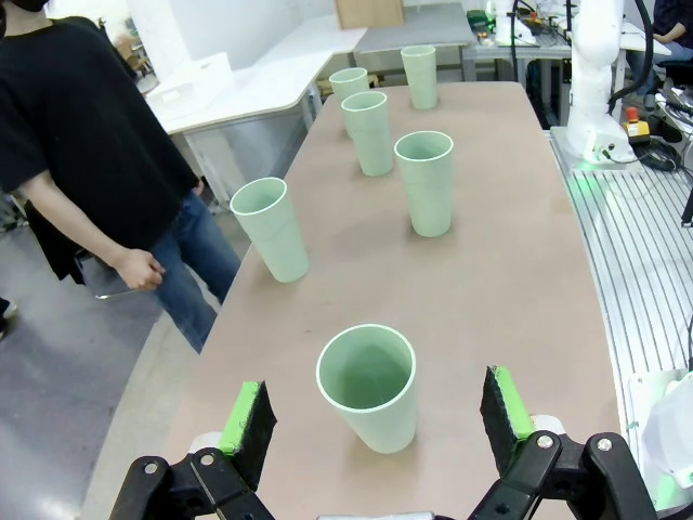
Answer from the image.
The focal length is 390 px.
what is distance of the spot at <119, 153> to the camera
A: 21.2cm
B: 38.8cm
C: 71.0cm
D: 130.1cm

C

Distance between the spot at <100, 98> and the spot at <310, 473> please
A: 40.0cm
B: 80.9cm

B

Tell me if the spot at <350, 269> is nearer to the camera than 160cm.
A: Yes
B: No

A

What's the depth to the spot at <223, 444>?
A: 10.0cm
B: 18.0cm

A

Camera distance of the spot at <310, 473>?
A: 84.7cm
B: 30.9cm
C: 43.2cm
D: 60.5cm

C

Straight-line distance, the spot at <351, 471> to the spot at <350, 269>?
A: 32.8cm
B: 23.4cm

A

